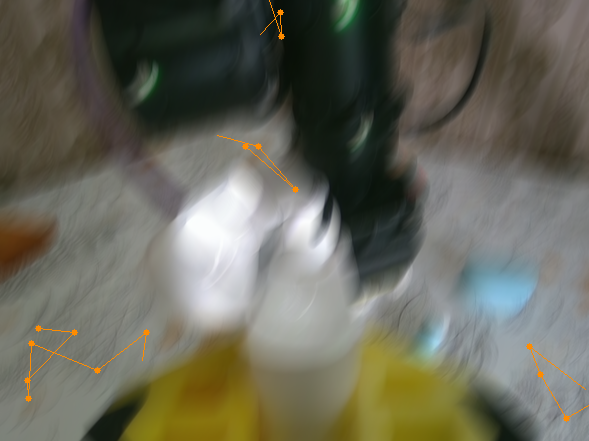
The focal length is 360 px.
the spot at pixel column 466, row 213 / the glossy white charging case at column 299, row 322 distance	0.447 metres
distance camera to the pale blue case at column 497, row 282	0.299 metres
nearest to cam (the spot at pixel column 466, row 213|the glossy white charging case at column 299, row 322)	the glossy white charging case at column 299, row 322
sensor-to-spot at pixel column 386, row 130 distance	0.184 metres
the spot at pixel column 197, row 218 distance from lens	0.064 metres
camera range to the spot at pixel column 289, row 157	0.238 metres
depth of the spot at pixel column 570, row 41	0.551 metres
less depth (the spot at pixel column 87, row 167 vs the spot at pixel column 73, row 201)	the spot at pixel column 73, row 201
